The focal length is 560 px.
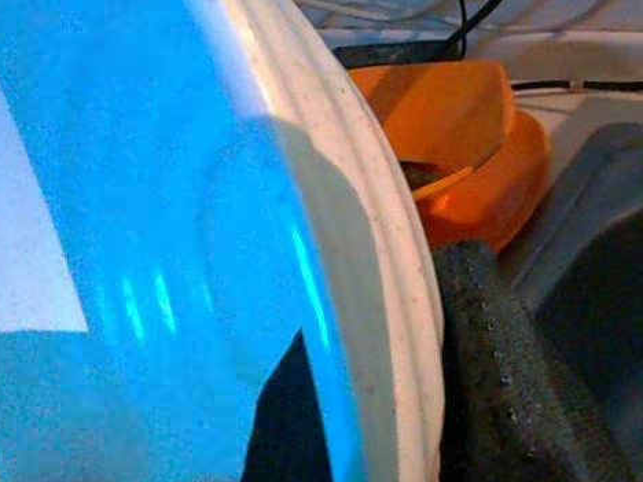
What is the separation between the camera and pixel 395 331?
6.1cm

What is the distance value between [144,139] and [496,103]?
0.777ft

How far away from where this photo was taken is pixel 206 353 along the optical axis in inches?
6.82

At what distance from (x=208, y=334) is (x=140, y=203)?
0.044 metres

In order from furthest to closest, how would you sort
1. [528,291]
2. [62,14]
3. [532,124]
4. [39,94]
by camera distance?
[532,124] → [528,291] → [39,94] → [62,14]

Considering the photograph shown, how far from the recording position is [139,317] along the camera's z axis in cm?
18.4

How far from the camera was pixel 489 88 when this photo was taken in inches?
13.26

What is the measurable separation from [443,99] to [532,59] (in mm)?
118

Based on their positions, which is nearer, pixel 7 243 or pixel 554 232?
pixel 7 243

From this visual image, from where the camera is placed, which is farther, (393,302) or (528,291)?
(528,291)

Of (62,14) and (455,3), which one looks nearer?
(62,14)

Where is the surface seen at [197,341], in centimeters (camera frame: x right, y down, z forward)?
(-3.8, 3.1, 17.5)

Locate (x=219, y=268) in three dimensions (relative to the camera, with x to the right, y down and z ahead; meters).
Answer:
(-0.029, 0.008, 0.161)

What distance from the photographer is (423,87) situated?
14.92 inches

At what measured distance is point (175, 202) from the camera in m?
0.161

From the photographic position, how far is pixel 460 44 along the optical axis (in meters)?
0.451

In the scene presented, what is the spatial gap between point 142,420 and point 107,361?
0.91 inches

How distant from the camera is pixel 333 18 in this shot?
0.556 metres

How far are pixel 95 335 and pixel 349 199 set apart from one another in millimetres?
154

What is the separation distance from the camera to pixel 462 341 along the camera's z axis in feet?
0.225

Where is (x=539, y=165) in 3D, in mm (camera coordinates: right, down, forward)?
(141, -49, 347)

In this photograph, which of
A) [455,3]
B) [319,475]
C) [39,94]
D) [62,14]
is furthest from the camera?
[455,3]
